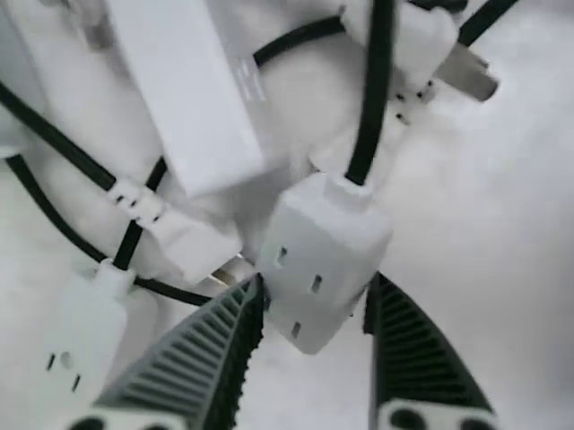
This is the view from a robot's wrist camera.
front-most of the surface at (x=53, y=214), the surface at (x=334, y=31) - the surface at (x=334, y=31)
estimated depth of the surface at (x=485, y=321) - 14.8 cm
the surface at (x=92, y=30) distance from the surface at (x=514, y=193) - 12.1 cm
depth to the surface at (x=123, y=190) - 10.8 cm
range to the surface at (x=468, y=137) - 11.2 cm
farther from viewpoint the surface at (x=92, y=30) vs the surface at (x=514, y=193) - the surface at (x=514, y=193)
